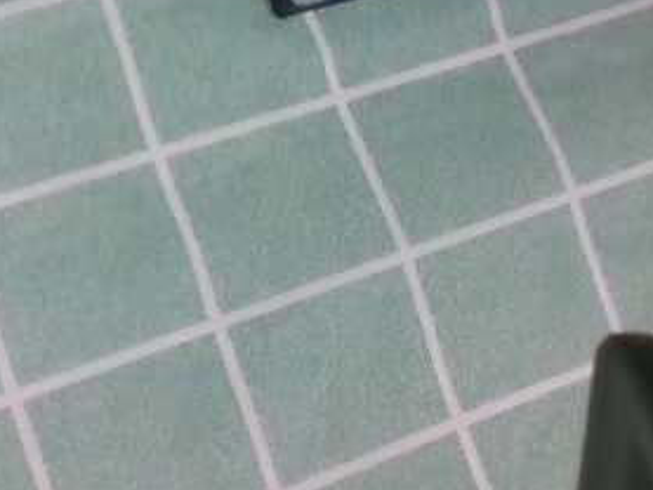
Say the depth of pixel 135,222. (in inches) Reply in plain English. The photo places pixel 135,222 at a depth of 12.6 in.
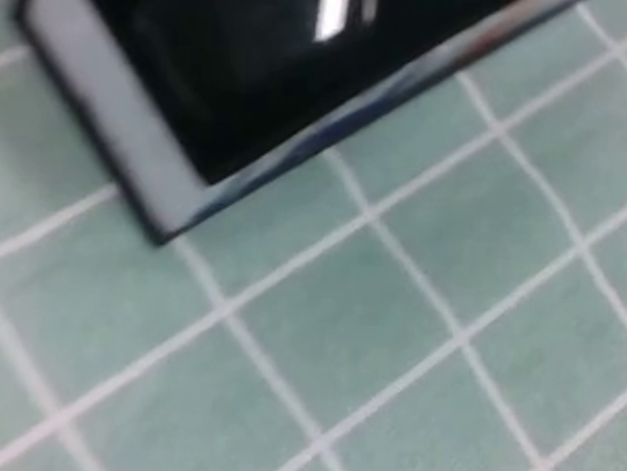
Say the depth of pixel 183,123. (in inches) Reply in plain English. The photo places pixel 183,123 at a depth of 11.2 in.
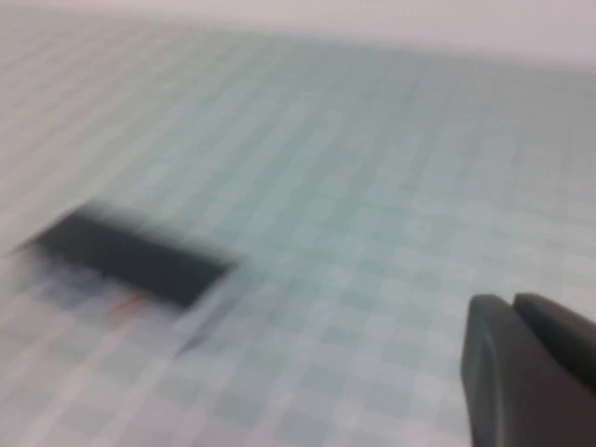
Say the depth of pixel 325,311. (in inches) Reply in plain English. The photo places pixel 325,311 at a depth of 16.6 in.
